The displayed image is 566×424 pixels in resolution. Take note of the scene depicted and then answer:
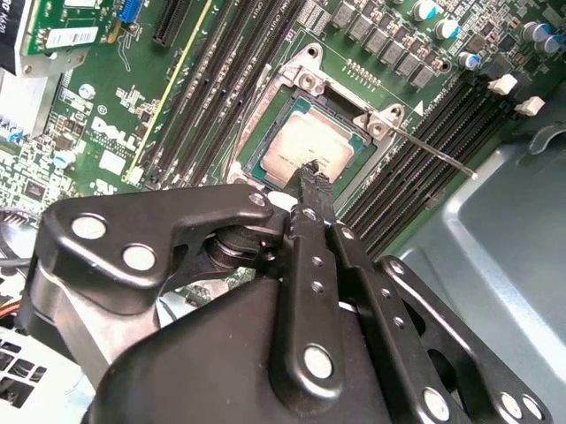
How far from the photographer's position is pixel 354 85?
0.610ft

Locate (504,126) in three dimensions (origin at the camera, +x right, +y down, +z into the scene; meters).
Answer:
(0.125, -0.047, 0.195)

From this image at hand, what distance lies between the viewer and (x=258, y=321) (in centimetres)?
7.4

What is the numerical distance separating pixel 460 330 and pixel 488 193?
5.02 inches

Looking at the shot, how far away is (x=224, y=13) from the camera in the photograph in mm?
169

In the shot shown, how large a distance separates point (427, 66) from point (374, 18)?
0.119 ft

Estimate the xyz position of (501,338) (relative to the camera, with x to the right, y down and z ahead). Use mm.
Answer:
(92, 54, 145)

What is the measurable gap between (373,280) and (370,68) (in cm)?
12.7

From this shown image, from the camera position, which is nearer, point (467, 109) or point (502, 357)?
point (502, 357)

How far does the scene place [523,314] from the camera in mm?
144

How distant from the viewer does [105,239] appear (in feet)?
0.22

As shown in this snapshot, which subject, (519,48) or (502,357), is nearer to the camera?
(502,357)

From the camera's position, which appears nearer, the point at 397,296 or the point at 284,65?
the point at 397,296

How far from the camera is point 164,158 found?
0.20 meters

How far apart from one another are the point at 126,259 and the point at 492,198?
7.77 inches

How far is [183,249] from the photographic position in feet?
0.31

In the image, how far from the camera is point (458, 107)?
190 mm

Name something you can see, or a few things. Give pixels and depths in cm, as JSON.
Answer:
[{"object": "thin locking lever", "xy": [433, 151], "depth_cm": 19.8}, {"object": "cpu", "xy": [295, 146], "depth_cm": 19.5}]
